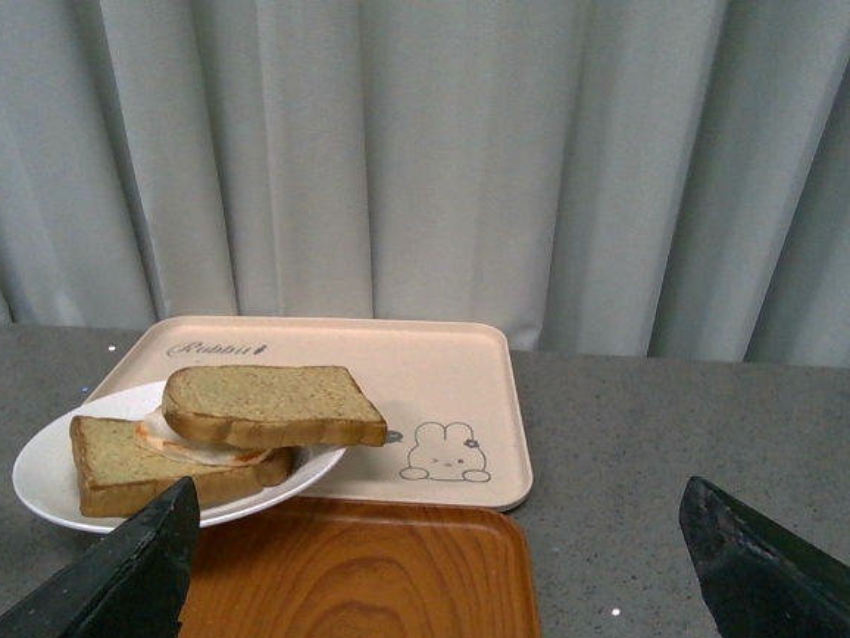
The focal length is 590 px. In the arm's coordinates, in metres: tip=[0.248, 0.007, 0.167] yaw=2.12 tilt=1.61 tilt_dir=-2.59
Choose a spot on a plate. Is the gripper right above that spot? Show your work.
Plate: at (44, 469)
Where the gripper would land: below the picture
Gap right in the picture ≈ -0.243 m
Gap up in the picture ≈ 0.235 m
Picture right, in the arm's axes = (cos(yaw), sin(yaw)) = (cos(2.12), sin(2.12)) = (-0.522, 0.853)
Picture up, in the arm's axes = (-sin(yaw), cos(yaw)) = (-0.853, -0.522)
Move = gap right · picture right + gap up · picture up = -0.243 · (-0.522, 0.853) + 0.235 · (-0.853, -0.522) = (-0.074, -0.330) m
Target = tip + move = (0.248, 0.007) + (-0.074, -0.330) = (0.174, -0.323) m
Length of the move = √((-0.074)² + (-0.330)²) = 0.338 m
Lined up (within 0.02 m)? 0.338 ≥ 0.02, so no
